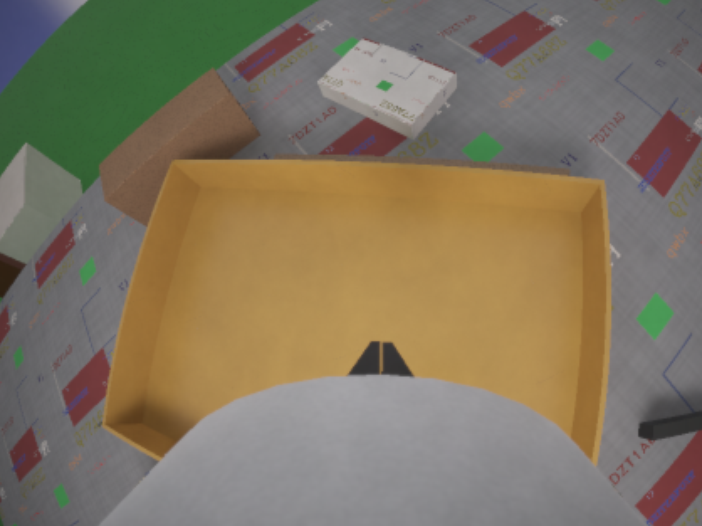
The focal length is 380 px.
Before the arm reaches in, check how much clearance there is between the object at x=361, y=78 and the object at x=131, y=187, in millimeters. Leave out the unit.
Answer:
80
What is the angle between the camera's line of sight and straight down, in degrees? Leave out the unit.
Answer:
22
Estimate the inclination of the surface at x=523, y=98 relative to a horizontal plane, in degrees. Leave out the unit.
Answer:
0
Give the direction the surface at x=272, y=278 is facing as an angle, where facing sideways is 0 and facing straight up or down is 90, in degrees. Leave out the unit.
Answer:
90
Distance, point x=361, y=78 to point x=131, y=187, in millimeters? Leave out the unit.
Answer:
259
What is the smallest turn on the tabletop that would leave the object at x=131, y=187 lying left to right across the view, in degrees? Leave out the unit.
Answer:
34
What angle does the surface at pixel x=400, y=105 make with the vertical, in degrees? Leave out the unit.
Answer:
90
